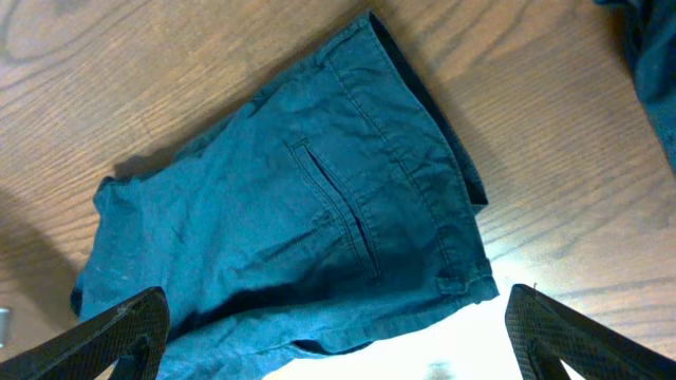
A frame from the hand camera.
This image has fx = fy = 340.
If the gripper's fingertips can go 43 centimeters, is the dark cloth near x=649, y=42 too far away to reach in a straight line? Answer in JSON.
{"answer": false}
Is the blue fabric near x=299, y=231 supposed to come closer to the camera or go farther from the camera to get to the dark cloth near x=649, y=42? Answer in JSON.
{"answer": "closer"}
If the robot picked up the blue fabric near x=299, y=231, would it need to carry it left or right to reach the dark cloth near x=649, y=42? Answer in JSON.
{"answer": "right"}
